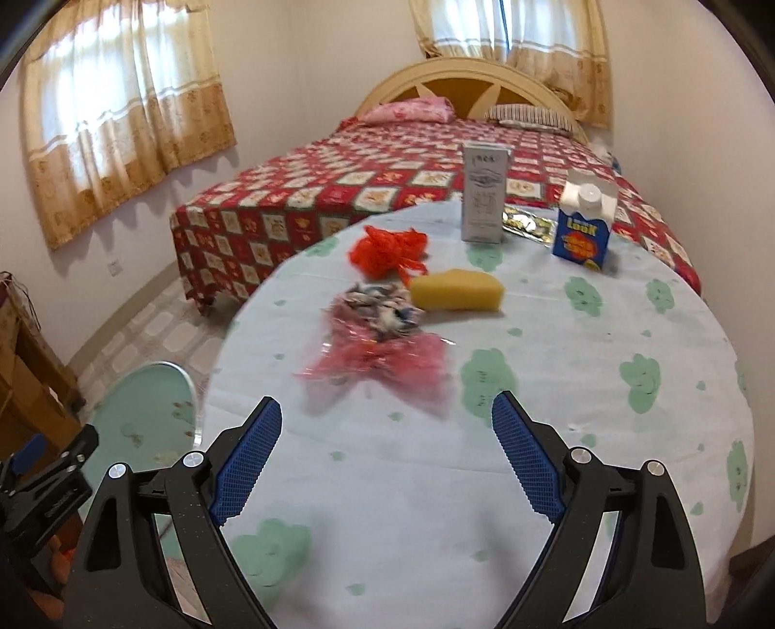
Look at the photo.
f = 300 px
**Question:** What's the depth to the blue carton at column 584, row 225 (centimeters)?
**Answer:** 28.6 centimeters

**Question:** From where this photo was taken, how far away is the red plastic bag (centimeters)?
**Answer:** 31.2 centimeters

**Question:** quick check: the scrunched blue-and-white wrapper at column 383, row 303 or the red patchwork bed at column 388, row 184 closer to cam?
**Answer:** the scrunched blue-and-white wrapper

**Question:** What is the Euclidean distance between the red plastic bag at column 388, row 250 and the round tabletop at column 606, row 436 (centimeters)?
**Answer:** 26.8 centimeters

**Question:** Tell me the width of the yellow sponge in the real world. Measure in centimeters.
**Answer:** 4.0 centimeters

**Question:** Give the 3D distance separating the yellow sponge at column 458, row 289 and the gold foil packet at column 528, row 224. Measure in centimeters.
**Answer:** 20.9 centimeters

